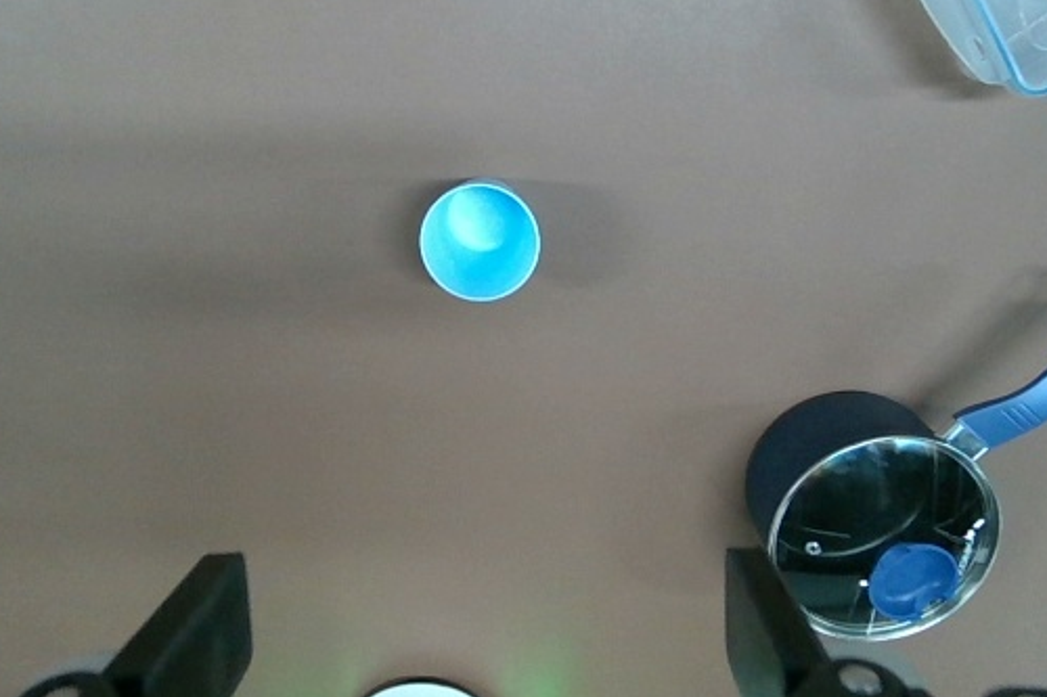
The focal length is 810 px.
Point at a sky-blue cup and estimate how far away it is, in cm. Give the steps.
Position in the image: (480, 241)
Edges: (439, 284), (522, 201)
Apparent size = sqrt((522 - 439)^2 + (284 - 201)^2) = 117 px
Physical size: about 8.4 cm
Distance = focal length * physical size / apparent size = 810 * 8.4 / 117 = 58.2 cm
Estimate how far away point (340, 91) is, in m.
0.571
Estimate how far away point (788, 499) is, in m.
0.578
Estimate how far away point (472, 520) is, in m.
0.672
